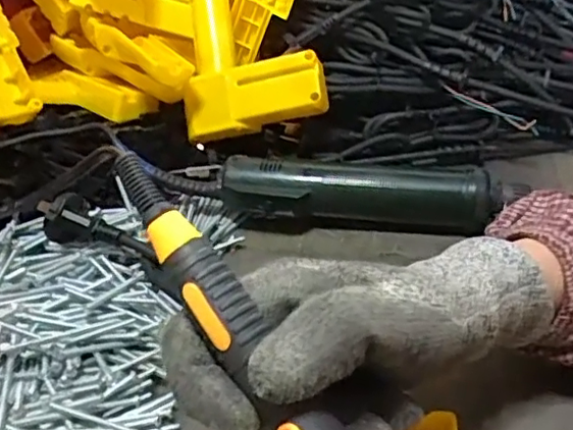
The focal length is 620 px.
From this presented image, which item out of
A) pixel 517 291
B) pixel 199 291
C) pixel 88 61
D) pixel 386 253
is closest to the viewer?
pixel 199 291

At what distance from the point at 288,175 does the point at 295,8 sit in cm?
19.0

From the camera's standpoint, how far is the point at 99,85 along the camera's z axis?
53.6cm

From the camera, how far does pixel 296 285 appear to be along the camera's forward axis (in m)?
0.216

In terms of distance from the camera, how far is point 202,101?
475 millimetres

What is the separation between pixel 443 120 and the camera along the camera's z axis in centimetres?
48.6

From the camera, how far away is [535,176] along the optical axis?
485mm

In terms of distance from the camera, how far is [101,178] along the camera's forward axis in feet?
1.475

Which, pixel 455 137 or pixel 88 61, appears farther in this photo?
pixel 88 61

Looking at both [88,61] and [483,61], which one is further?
[88,61]

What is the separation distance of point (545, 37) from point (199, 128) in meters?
0.329

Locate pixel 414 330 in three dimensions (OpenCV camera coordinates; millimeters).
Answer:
(43, 38, 204)

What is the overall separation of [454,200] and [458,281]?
6.85 inches

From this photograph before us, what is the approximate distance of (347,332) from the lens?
0.601 ft

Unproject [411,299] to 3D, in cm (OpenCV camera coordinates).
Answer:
(4.3, 2.9, 21.2)

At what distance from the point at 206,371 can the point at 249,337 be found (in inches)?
0.73

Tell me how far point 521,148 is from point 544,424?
246 mm

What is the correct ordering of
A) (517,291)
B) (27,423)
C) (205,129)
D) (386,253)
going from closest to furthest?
1. (517,291)
2. (27,423)
3. (386,253)
4. (205,129)

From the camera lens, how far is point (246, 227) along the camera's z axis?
1.454ft

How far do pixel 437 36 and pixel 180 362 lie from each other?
0.394 m

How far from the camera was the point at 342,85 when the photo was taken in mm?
495

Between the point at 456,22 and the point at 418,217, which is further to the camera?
the point at 456,22

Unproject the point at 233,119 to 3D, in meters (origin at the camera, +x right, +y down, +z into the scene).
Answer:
(-0.039, -0.072, 0.464)
